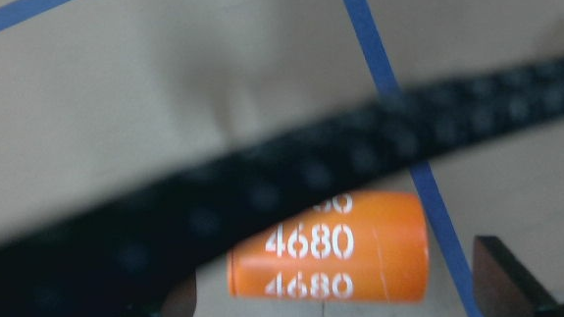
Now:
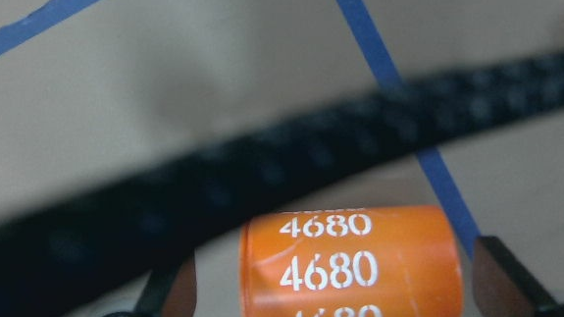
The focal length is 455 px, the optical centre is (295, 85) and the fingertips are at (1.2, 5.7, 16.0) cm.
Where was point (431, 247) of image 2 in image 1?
[403, 229]
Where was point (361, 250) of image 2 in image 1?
[341, 225]
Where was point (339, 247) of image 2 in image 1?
[322, 220]
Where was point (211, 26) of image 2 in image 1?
[227, 10]
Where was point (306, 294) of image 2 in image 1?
[287, 260]
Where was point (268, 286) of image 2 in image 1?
[253, 249]
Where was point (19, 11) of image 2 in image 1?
out of view
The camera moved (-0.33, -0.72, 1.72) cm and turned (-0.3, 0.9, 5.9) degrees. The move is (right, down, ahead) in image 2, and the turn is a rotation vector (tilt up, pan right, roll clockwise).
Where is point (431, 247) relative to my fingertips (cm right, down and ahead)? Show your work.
In image 1: (403, 229)
Lens distortion: small
Corrected for the turn = (403, 229) rotated by (0.3, -0.9, -5.9) degrees = (409, 214)
Disparity in y = 214 - 247 = -33 px
Pixels from centre = 214 - 85 = 129 px
Depth = (focal length · move down - pixels from centre · move ahead) / disparity = (455 · (-0.72) - 129 · 1.72) / (-33) = (-327.6 - 221.88) / (-33) = -549.48 / (-33) = 16.7 cm
Right of the camera = (x - centre x) · depth / focal length = (431 - 295) · 16.7 / 455 = 5.0 cm
Down from the camera = (y - centre y) · depth / focal length = (247 - 85) · 16.7 / 455 = 5.9 cm
Offset = (right, down, depth) - fingertips = (5.0, 5.9, 16.7) - (1.2, 5.7, 16.0) = (3.8, 0.2, 0.7) cm
Between the fingers? maybe
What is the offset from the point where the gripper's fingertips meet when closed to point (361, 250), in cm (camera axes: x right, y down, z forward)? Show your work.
In image 1: (341, 225)
Lens distortion: small
Corrected for the turn = (341, 225) rotated by (0.3, -0.9, -5.9) degrees = (348, 217)
Disparity in y = 217 - 250 = -33 px
Pixels from centre = 217 - 85 = 132 px
Depth = (focal length · move down - pixels from centre · move ahead) / disparity = (455 · (-0.72) - 132 · 1.72) / (-33) = (-327.6 - 227.04) / (-33) = -554.64 / (-33) = 16.8 cm
Right of the camera = (x - centre x) · depth / focal length = (361 - 295) · 16.8 / 455 = 2.4 cm
Down from the camera = (y - centre y) · depth / focal length = (250 - 85) · 16.8 / 455 = 6.1 cm
Offset = (right, down, depth) - fingertips = (2.4, 6.1, 16.8) - (1.2, 5.7, 16.0) = (1.2, 0.4, 0.8) cm
Between the fingers? maybe
